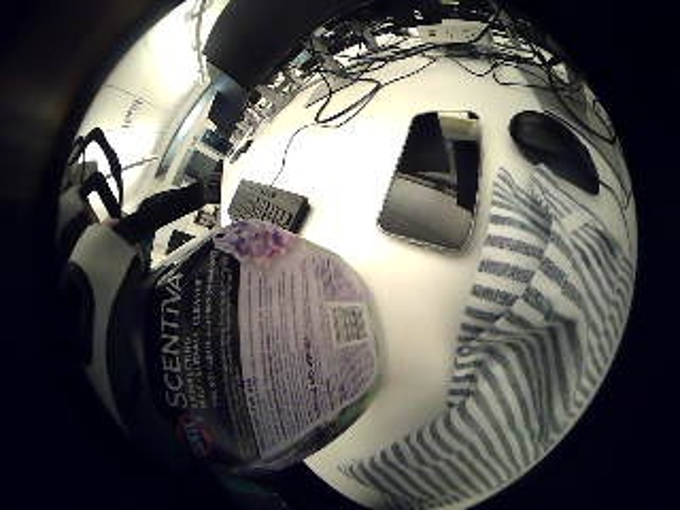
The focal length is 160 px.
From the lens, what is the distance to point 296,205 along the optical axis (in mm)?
186

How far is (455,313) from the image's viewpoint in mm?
86

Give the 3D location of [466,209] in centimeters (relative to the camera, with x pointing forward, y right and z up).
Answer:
(9.4, 8.5, 2.6)

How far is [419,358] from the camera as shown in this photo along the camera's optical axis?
0.089m

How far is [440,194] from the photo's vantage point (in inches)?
4.20

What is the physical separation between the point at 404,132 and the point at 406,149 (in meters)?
0.035

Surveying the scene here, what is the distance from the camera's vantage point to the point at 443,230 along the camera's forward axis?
0.331 feet

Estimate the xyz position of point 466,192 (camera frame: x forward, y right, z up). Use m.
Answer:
(0.096, 0.089, 0.039)

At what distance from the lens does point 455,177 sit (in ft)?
0.336

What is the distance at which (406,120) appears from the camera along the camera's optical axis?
15.0cm

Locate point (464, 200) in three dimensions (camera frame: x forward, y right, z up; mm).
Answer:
(96, 86, 32)

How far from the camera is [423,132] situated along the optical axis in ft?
0.418

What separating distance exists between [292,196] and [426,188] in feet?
0.503

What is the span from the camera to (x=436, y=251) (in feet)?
0.340
